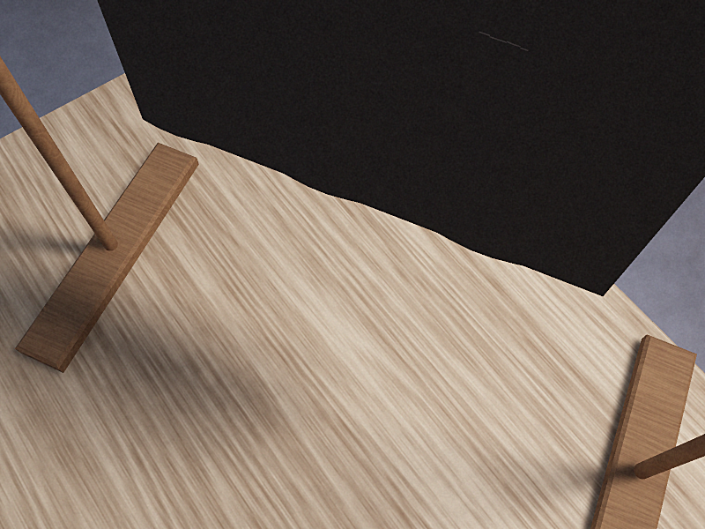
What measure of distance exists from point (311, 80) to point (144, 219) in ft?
0.902

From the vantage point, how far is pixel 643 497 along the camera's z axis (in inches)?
14.33

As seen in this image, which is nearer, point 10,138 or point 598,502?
point 598,502

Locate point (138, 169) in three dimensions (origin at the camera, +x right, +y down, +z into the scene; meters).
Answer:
(-0.141, -0.063, 0.452)

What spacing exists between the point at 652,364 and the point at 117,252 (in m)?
0.327

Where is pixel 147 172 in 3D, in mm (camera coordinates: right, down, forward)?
(-135, -60, 448)

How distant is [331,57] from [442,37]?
0.033 meters

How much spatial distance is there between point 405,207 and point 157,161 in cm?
27.7

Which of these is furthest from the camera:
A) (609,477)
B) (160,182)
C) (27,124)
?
(160,182)

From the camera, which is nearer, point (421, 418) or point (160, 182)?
point (421, 418)

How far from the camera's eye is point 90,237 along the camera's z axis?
17.33 inches

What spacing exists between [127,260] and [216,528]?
0.551ft

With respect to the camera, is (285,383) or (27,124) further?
(285,383)

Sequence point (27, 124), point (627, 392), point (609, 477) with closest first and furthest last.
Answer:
point (27, 124) < point (609, 477) < point (627, 392)

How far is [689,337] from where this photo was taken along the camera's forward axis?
1254mm

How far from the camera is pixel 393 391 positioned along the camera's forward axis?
1.311 ft

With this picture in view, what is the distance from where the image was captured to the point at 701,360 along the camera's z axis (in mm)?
1235

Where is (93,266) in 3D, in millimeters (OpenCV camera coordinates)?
(-158, 1, 418)

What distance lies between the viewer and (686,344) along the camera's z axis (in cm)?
124.8

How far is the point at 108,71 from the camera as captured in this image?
1504mm

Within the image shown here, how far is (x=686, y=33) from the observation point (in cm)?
13.0

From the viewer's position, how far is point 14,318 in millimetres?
415

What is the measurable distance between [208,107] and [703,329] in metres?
1.263
